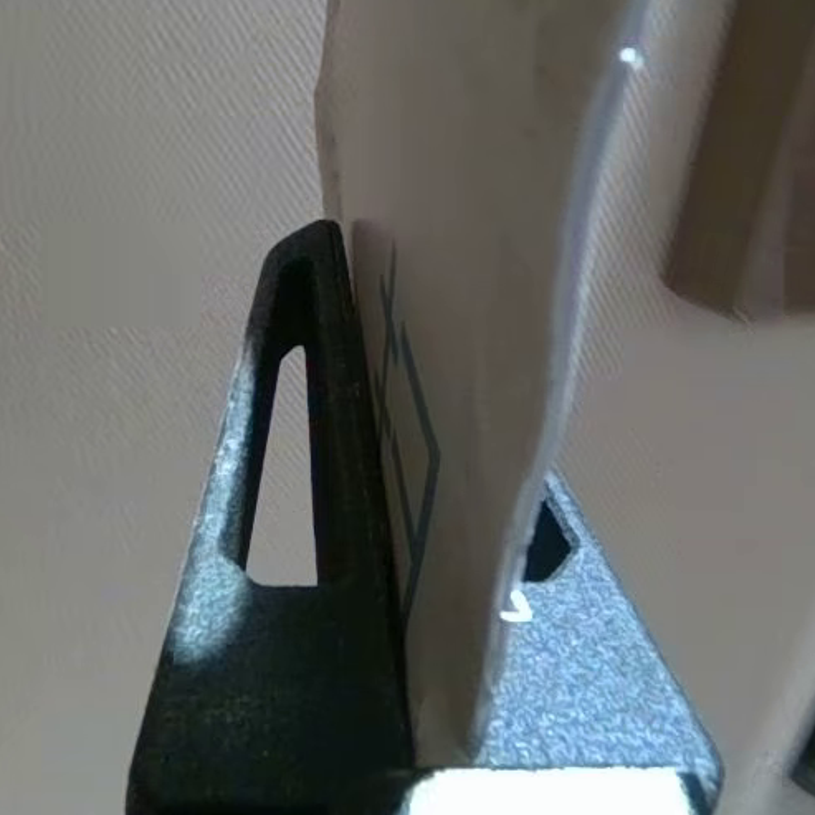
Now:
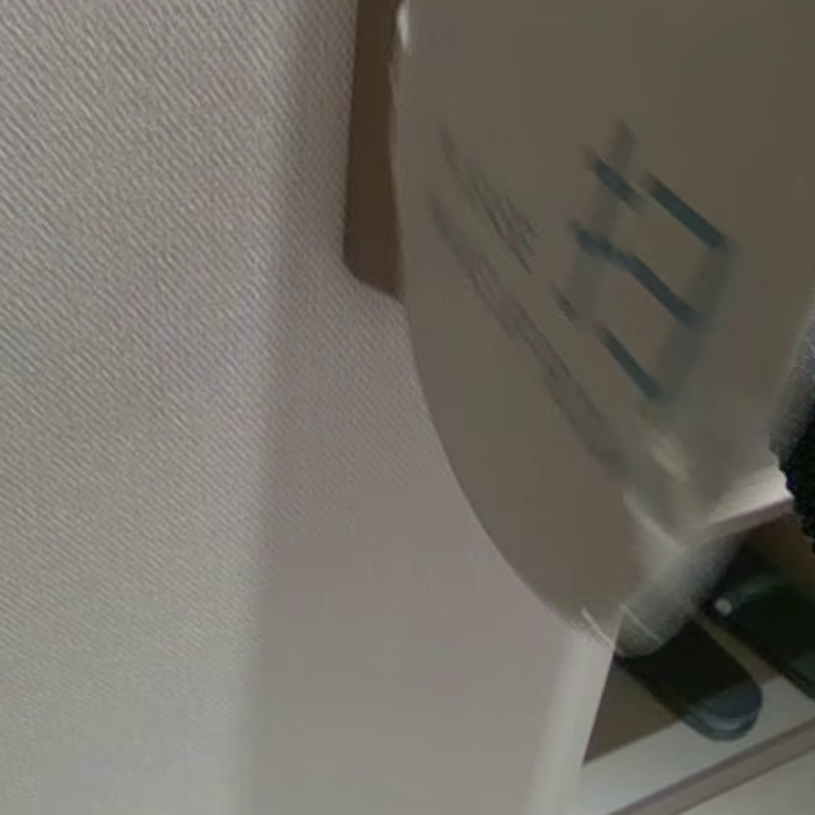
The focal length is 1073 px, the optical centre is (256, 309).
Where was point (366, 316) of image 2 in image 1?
[675, 332]
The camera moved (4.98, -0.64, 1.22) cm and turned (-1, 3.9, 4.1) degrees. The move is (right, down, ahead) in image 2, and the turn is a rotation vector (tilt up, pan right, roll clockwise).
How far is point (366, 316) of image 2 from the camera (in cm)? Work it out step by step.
Match in image 1: (675, 332)
Lens distortion: small
With the camera's turn undone = (675, 332) rotated by (1, -3.9, -4.1) degrees = (593, 286)
Disparity in x = 593 − 366 = 227 px
Pixels from centre = 593 − 256 = 337 px
Depth = (focal length × move right − pixels from centre × move ahead) ÷ disparity = (1073 × 4.98 − 337 × 1.22) ÷ 227 = (5343.54 − 411.14) ÷ 227 = 4932.4 ÷ 227 = 21.7 cm
